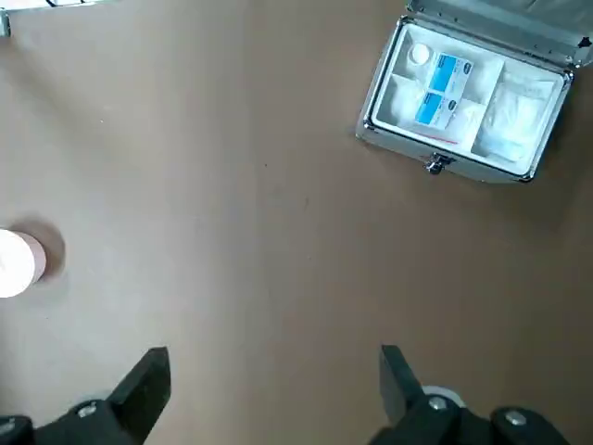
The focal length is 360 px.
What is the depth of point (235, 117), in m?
0.614
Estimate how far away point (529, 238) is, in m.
0.610
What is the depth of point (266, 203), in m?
0.626
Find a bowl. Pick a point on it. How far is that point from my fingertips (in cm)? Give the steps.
Where the fingertips would meet: pixel (278, 349), depth ≈ 15.6 cm
Bowl: pixel (15, 263), depth ≈ 63.9 cm
Forward = object depth - fingertip depth = 63.9 - 15.6 = 48.3 cm
Right of the fingertips ≈ -49.9 cm
Down from the fingertips ≈ 1.7 cm
Distance = √(forward² + right² + down²) = √(48.3² + (-49.9)² + 1.7²) = 69.5 cm
